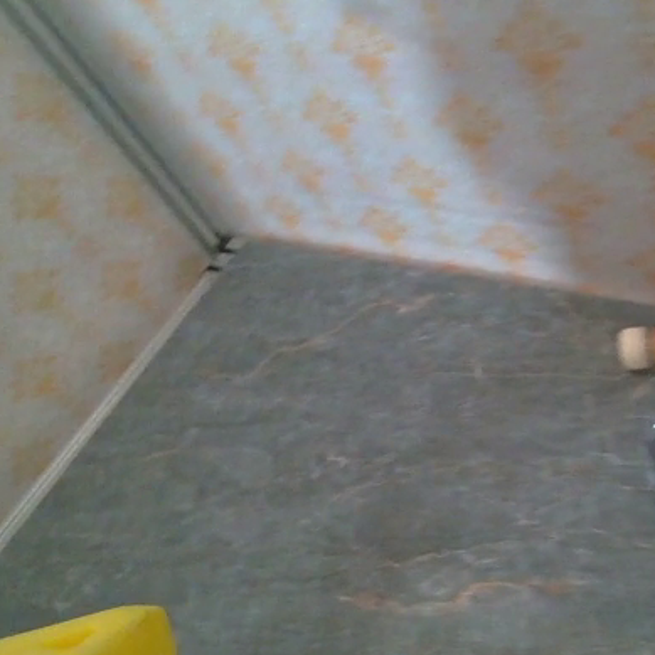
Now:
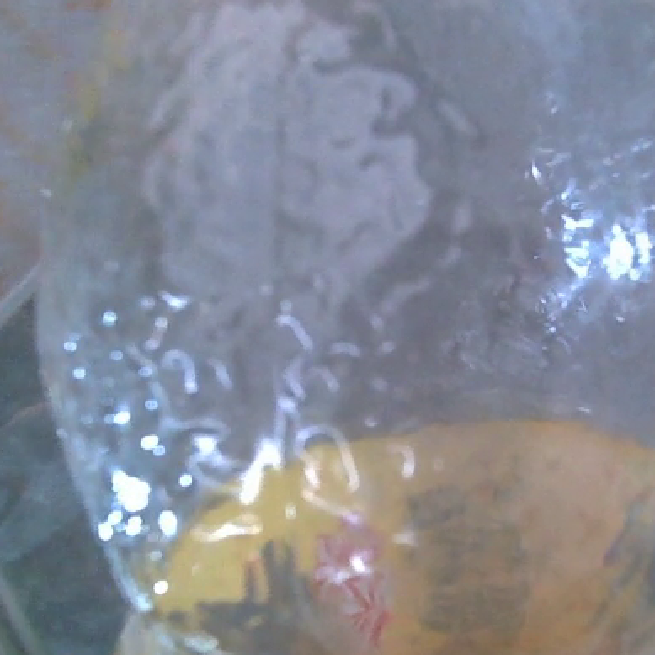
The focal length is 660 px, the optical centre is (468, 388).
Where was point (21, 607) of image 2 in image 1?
out of view
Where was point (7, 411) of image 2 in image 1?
out of view
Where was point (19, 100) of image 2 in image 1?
out of view
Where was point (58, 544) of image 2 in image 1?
out of view
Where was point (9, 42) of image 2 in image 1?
out of view
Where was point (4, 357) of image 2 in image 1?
out of view
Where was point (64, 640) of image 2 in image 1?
out of view
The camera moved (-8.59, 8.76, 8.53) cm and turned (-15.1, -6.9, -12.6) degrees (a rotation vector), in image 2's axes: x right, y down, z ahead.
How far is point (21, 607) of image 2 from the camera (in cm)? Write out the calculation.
Match in image 1: out of view, so can't triangulate
Depth by eye: about 43.7 cm
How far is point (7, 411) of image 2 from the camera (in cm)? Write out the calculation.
Match in image 1: out of view, so can't triangulate
Depth by eye: about 51.7 cm
